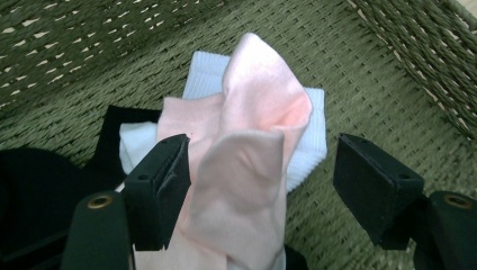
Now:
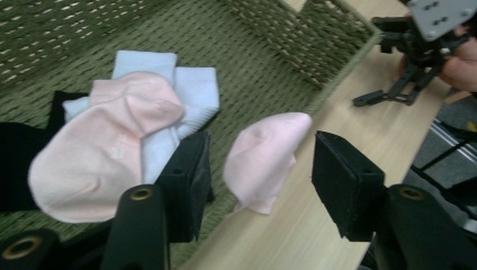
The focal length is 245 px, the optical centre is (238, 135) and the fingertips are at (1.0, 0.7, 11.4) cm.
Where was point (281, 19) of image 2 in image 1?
[437, 28]
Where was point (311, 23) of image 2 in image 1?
out of view
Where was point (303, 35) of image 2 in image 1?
[472, 56]
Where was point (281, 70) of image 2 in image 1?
[410, 100]
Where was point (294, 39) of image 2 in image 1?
[448, 60]
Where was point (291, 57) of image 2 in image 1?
[429, 84]
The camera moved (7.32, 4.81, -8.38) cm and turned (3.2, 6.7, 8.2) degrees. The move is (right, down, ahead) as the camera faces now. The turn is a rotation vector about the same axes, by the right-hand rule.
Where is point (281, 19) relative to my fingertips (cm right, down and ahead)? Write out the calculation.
In image 1: (437, 28)
Lens distortion: small
Corrected for the turn = (437, 28) rotated by (-3.2, -6.7, -8.2) degrees = (375, 29)
Disparity in x = 375 − 281 = 94 px
Pixels from centre = 375 − 238 = 137 px
Depth = (focal length × move right − pixels from centre × move ahead) ÷ disparity = (245 × 7.32 − 137 × (-8.38)) ÷ 94 = (1793.4 − (-1148.06)) ÷ 94 = 2941.46 ÷ 94 = 31.3 cm
Right of the camera = (x − centre x) × depth ÷ focal length = (281 − 238) × 31.3 ÷ 245 = 5.5 cm
Down from the camera = (y − centre y) × depth ÷ focal length = (19 − 135) × 31.3 ÷ 245 = -14.8 cm
From the fingertips = (right, down, depth) − fingertips = (5.5, -14.8, 31.3) − (1.0, 0.7, 11.4) = (4.5, -15.5, 19.9) cm
Between the fingers? no
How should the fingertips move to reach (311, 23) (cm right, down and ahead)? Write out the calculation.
In image 1: out of view, so can't triangulate
Estimated depth ≈ 28.3 cm
Right of the camera ≈ 8.4 cm
Down from the camera ≈ -13.1 cm
From the fingertips = (right, down, depth) − fingertips = (8.4, -13.1, 28.3) − (1.0, 0.7, 11.4) = (7.4, -13.8, 16.9) cm
Between the fingers? no
